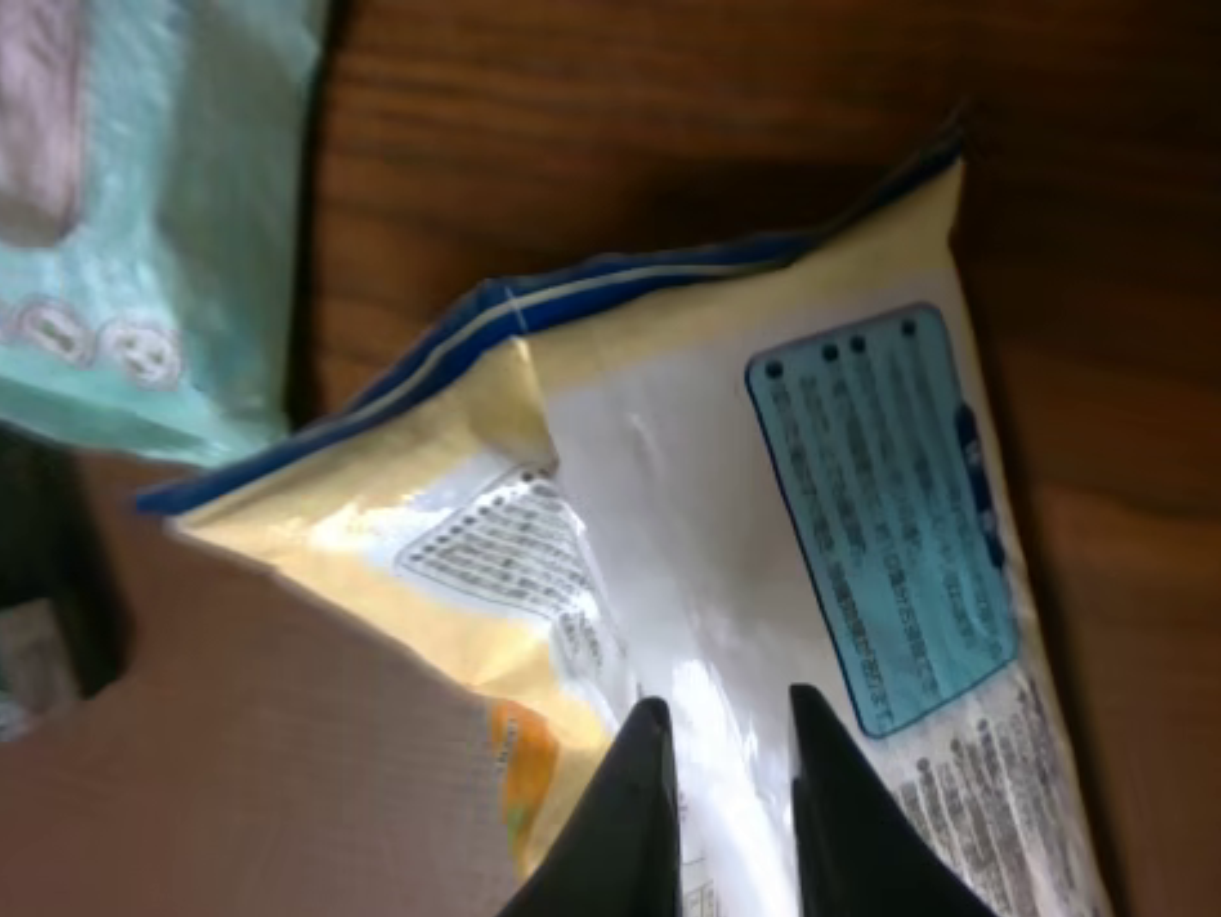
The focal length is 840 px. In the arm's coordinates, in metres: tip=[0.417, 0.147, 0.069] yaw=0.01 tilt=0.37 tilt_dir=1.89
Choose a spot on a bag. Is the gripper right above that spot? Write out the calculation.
Bag: pixel (653, 498)
Spot straight below the gripper: (728, 684)
Offset right in the image ≈ -0.011 m
Offset up in the image ≈ 0.027 m
Image right, in the arm's axes = (cos(yaw), sin(yaw)) = (cos(0.01), sin(0.01)) = (1.000, 0.010)
Image up, in the arm's axes = (-sin(yaw), cos(yaw)) = (-0.010, 1.000)
Move = offset right × image right + offset up × image up = -0.011 × (1.000, 0.010) + 0.027 × (-0.010, 1.000) = (-0.011, 0.027) m
Target = tip + move = (0.417, 0.147) + (-0.011, 0.027) = (0.406, 0.174) m
Length of the move = √((-0.011)² + 0.027²) = 0.029 m
Lined up (within 0.02 m)? 0.029 ≥ 0.02, so no
